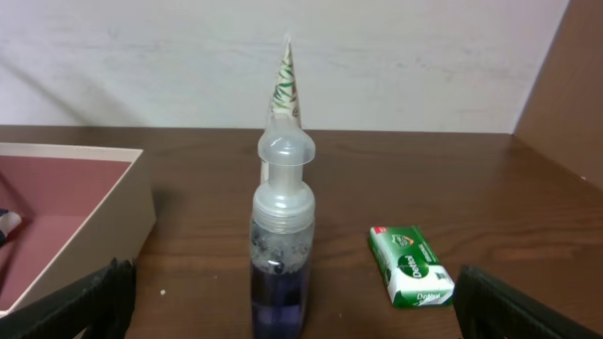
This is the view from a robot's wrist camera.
<question>What's the spatial distance between pixel x=583, y=90 and pixel x=28, y=48, in centimetres? Use a full sentence.</question>
<answer>The distance from pixel x=583, y=90 to pixel x=28, y=48 is 90.1 centimetres.</answer>
<question>Is pixel x=155, y=193 further away from the camera than pixel x=368, y=57? Write 1 for yes and 0 for no.</question>
<answer>0</answer>
<question>Please tell me the depth of pixel x=118, y=315 as seen from the camera. [centimetres] Use a full sentence.</question>
<answer>The image puts pixel x=118, y=315 at a depth of 8.6 centimetres.</answer>
